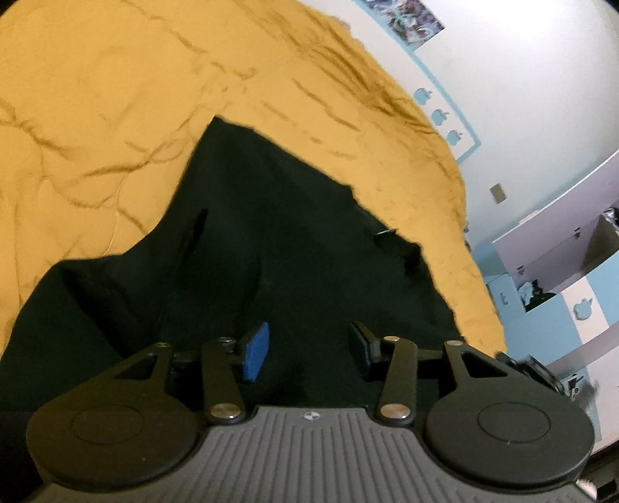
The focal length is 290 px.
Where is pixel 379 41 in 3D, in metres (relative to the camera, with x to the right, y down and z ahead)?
(0.393, -1.284, 1.282)

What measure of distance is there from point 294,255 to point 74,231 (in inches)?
6.62

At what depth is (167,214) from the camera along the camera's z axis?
16.7 cm

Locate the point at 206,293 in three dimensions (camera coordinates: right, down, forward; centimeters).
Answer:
(-6.3, 1.9, 16.3)

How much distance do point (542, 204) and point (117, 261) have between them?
104.54 inches

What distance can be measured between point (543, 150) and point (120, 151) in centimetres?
243.0

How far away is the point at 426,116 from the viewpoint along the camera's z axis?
1.401 meters

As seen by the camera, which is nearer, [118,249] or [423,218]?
[118,249]

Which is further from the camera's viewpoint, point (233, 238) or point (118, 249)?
point (233, 238)

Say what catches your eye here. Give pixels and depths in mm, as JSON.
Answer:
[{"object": "mustard-yellow bedspread", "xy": [97, 97], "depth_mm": 157}, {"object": "white wall", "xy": [522, 77], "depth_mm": 1239}, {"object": "black garment", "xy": [271, 240], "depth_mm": 227}]

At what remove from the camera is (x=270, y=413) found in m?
0.062

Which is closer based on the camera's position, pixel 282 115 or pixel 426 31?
pixel 282 115

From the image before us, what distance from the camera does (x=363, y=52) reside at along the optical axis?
113.8 cm

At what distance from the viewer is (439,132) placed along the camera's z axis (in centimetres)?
159.6

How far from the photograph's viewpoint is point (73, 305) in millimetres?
100

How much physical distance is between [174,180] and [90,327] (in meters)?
0.136

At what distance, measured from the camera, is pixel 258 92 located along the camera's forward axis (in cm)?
41.5

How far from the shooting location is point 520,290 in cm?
174.2
